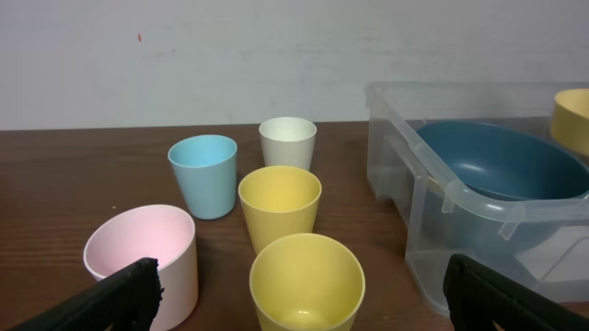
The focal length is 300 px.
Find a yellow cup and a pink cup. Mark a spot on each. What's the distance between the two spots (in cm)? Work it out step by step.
Yellow cup: at (279, 189), depth ≈ 31.8 cm
Pink cup: at (150, 231), depth ≈ 25.9 cm
Gap across the image ≈ 11.3 cm
Depth gap = 31.8 - 25.9 = 5.9 cm
Total distance = √(gap across the image² + depth gap²) = √(11.3² + 5.9²) = 12.7 cm
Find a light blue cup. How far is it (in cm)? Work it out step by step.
Position in the image: (203, 155)
Opposite edges: (202, 135), (202, 218)
Apparent span = 218 - 135 = 83 px
True span ≈ 9.9 cm
Distance = focal length × true span / apparent span = 300 × 9.9 / 83 = 35.8 cm
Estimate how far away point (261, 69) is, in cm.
54.6
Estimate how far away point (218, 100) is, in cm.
56.9
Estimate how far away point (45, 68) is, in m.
0.513
